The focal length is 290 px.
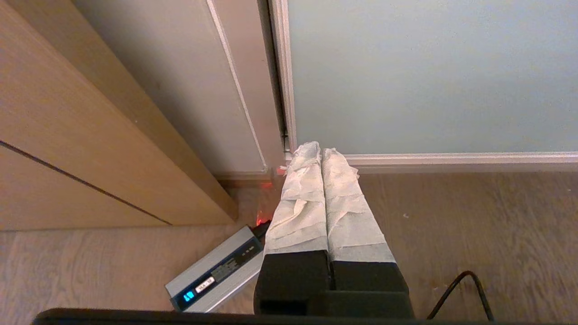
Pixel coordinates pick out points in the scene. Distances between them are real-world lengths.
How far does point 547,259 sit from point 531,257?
3.4cm

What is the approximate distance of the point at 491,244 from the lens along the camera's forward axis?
64.2 cm

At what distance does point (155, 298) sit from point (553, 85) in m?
0.836

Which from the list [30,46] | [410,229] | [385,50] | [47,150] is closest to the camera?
[30,46]

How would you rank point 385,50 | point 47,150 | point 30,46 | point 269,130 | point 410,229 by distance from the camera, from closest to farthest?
point 30,46
point 47,150
point 385,50
point 269,130
point 410,229

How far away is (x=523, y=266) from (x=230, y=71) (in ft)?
2.327

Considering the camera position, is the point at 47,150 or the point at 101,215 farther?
the point at 101,215

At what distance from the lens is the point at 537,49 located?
43.8 cm

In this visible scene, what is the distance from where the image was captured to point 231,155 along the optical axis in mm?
617

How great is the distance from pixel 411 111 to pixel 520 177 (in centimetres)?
38.3

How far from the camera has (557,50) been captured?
0.439 metres

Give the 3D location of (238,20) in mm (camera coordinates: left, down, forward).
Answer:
(58, -166, 333)

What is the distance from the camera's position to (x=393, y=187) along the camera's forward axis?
70.3cm

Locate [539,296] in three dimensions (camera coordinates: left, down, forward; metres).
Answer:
(-0.513, 0.268, 0.598)

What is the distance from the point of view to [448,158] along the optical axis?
2.304 feet

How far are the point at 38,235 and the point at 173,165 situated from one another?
20.59 inches

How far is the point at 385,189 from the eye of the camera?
0.700 m

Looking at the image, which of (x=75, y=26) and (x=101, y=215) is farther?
(x=101, y=215)

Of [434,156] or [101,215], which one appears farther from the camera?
[434,156]

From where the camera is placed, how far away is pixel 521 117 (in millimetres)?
587

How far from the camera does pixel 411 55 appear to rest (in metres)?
0.452

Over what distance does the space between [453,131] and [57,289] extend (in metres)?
0.894

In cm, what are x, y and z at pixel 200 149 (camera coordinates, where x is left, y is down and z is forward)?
(17.8, -3.3, 59.1)
